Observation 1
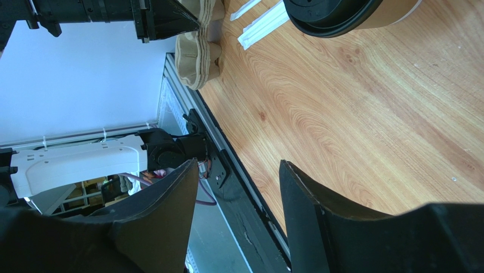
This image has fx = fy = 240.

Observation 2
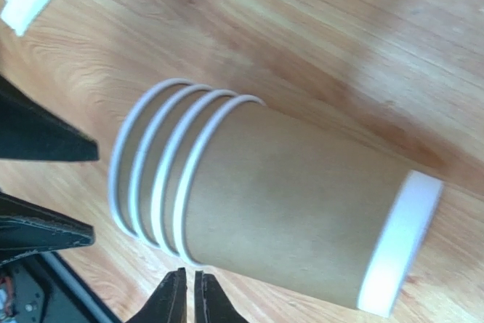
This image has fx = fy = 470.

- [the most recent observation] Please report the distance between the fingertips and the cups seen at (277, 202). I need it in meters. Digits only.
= 0.057
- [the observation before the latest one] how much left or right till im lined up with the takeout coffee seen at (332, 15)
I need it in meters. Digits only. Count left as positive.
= -0.063
